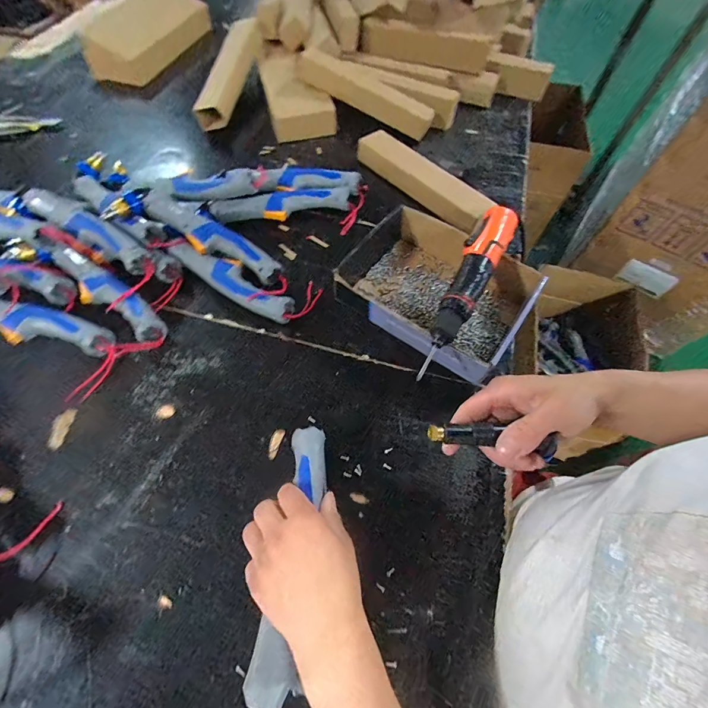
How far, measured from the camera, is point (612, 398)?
1.023 ft

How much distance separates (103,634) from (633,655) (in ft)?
1.467

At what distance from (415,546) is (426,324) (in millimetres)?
285

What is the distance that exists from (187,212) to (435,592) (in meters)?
0.598

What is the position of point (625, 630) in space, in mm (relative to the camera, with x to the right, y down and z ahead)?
(170, 174, 222)

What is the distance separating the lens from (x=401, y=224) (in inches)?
21.89

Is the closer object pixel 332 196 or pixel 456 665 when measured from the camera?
pixel 456 665

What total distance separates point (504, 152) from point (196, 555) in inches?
33.56

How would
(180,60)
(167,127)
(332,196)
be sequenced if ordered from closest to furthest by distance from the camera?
(332,196)
(167,127)
(180,60)

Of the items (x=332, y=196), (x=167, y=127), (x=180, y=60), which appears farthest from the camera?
(x=180, y=60)

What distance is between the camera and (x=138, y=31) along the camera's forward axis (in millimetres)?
953

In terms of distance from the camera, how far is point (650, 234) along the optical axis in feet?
3.587

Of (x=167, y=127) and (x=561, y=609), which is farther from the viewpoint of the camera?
(x=167, y=127)

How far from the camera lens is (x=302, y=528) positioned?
11.57 inches

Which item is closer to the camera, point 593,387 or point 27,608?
point 593,387

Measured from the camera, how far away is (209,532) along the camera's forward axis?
389mm

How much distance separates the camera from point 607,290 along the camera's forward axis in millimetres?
1070

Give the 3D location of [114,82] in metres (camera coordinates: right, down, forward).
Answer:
(-0.549, -0.624, 0.813)

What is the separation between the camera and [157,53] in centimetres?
86.7

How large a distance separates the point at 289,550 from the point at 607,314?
147.9 centimetres

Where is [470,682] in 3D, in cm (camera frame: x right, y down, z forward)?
(10.9, 30.8, 33.2)

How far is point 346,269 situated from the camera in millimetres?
560

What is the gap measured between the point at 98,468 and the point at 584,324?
1573 millimetres
